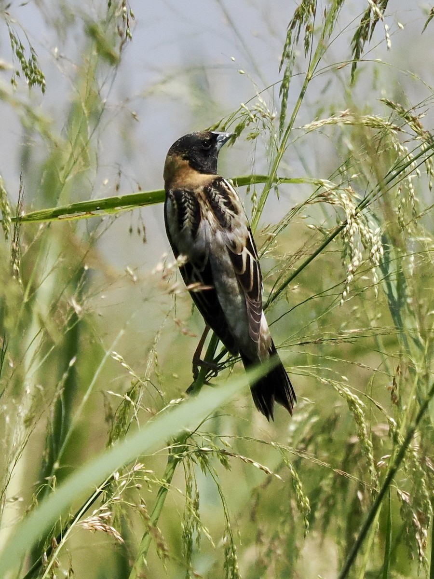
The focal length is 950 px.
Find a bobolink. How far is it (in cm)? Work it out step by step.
Pixel: (222, 258)
Edges: (180, 138), (272, 416)
Size in pixels = sqrt((272 - 180)^2 + (416 - 138)^2) = 293 px
Physical size: about 15.7 cm
Depth = focal length * physical size / size in pixels = 950 * 15.7 / 293 = 50.9 cm
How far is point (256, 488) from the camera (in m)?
0.449
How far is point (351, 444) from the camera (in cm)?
45.0
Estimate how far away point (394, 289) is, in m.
0.427
